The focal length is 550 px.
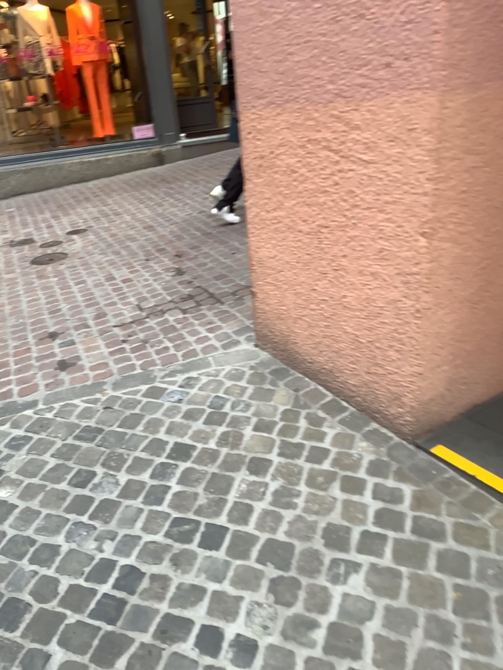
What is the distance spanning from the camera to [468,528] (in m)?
1.67

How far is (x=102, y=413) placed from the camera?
235 centimetres

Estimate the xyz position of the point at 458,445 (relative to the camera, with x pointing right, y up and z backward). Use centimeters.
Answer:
(73, -41, -196)

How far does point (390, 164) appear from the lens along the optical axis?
1687 mm

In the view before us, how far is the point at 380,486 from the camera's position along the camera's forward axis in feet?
6.03

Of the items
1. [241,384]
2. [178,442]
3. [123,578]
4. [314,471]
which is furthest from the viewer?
[241,384]

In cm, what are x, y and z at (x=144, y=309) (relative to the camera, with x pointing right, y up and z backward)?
(-63, 11, -328)

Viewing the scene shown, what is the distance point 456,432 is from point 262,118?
54.6 inches

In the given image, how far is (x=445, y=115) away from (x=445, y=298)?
0.57m

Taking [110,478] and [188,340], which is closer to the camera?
[110,478]

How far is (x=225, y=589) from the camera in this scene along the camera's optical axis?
5.14ft

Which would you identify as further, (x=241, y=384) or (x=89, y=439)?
(x=241, y=384)

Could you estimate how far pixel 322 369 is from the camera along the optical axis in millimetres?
2303

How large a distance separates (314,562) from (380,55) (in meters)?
1.48

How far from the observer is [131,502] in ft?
6.19

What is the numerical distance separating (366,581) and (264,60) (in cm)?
177

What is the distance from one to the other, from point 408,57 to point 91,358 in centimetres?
197

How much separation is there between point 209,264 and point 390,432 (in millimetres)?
2140

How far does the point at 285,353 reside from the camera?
250cm

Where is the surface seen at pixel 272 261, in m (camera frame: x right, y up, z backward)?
(0.09, 0.28, -2.36)

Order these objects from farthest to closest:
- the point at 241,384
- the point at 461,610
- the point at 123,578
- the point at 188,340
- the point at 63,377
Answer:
the point at 188,340 > the point at 63,377 > the point at 241,384 > the point at 123,578 > the point at 461,610

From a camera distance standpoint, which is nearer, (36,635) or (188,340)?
(36,635)

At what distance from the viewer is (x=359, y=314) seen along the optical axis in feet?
6.61
